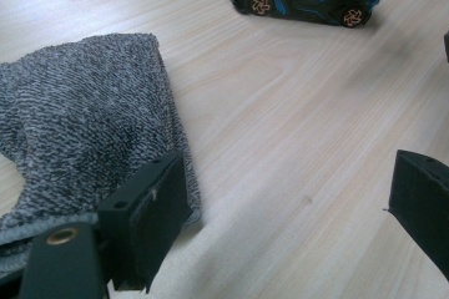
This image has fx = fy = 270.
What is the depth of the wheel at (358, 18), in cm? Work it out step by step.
Physical span ≈ 2.6 cm
Opposite edges: (342, 18), (368, 18)
Span in pixels = 368 - 342 = 26 px
Depth = focal length × physical span / span in pixels = 270 × 2.6 / 26 = 27.0 cm
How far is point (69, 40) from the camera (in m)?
0.215
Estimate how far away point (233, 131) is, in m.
0.185
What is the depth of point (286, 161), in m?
0.176
